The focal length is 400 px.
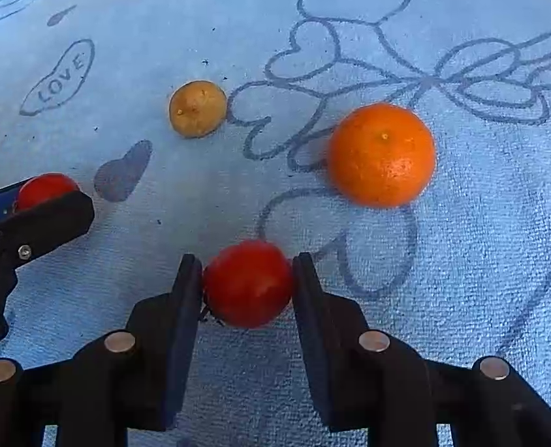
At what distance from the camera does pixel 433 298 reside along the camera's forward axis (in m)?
0.129

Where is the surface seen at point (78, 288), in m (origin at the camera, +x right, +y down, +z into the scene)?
(-0.086, 0.031, 0.161)

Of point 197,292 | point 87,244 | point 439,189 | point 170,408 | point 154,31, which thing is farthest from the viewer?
point 154,31

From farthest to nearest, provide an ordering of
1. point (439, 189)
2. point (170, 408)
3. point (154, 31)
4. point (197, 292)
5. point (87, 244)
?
point (154, 31) > point (87, 244) > point (439, 189) > point (197, 292) > point (170, 408)

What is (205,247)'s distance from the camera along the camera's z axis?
0.160 m

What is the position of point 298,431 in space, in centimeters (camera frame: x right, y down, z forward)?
(0.8, 6.7, 11.7)

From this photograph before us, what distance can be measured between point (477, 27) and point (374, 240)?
145 mm

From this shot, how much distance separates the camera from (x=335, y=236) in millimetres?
150

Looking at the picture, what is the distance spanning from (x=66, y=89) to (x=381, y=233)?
0.757ft

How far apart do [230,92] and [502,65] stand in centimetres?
14.5

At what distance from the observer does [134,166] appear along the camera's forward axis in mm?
191

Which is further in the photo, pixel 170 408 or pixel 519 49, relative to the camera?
pixel 519 49

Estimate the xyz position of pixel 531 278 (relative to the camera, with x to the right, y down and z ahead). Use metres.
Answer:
(0.091, 0.023, 0.122)

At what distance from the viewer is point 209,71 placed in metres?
0.215

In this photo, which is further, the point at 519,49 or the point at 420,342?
the point at 519,49

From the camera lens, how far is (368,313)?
0.435ft

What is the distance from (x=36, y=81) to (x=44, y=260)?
17.5cm

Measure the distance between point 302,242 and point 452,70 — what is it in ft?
0.381

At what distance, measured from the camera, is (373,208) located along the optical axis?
152 mm

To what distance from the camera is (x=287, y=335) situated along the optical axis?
5.31 inches

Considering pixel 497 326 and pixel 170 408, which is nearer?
pixel 170 408

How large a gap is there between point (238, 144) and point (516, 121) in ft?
0.425

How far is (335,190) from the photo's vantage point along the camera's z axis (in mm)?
159
